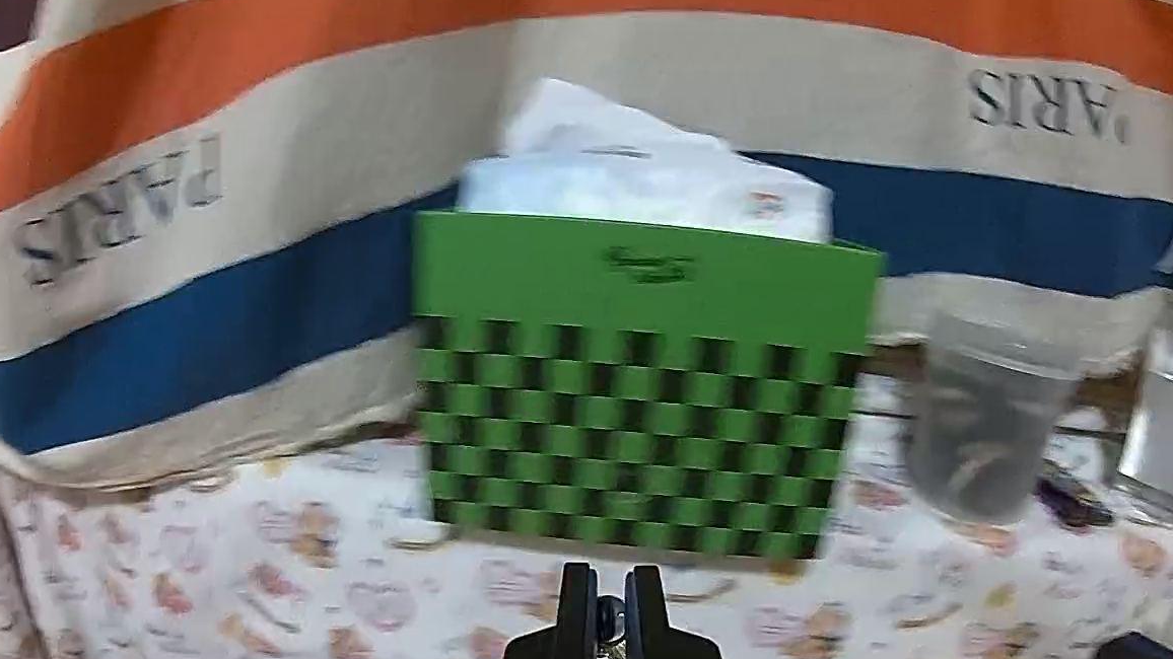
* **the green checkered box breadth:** 6.7 in
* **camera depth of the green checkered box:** 9.2 in
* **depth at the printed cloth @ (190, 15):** 7.8 in
